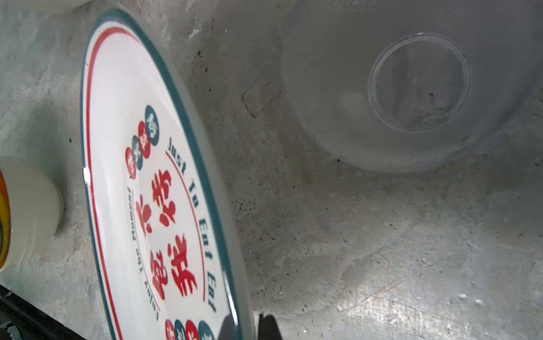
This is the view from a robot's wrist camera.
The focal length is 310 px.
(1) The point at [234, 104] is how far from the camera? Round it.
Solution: 22 cm
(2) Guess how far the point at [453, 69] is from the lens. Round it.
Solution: 16 cm
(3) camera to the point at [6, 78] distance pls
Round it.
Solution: 42 cm
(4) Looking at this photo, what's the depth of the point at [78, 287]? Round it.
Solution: 34 cm
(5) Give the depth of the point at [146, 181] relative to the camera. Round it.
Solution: 17 cm
